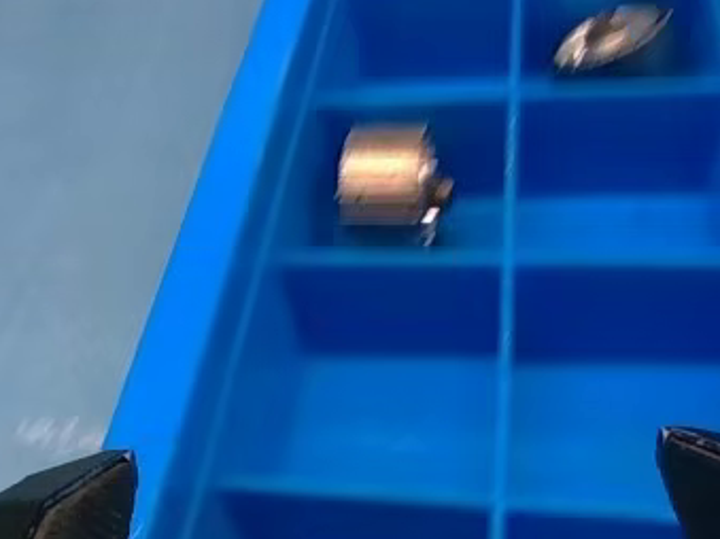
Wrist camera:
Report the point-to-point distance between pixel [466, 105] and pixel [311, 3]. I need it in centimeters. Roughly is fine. Around 5 cm.
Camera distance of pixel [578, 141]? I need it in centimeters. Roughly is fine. Around 22 cm.
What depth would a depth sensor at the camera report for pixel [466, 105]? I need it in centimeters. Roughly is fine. Around 22 cm.
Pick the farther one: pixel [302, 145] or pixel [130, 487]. Pixel [302, 145].
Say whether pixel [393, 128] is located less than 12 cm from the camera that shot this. Nope.
